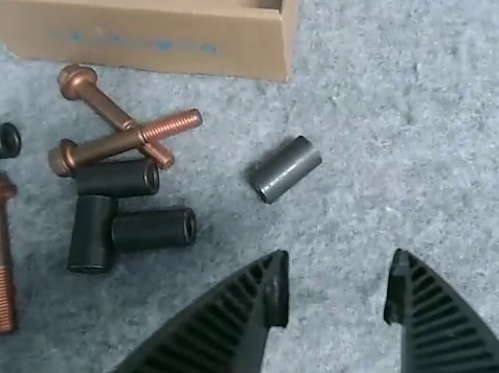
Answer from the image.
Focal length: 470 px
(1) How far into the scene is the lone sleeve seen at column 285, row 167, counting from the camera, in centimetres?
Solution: About 22 cm from the camera.
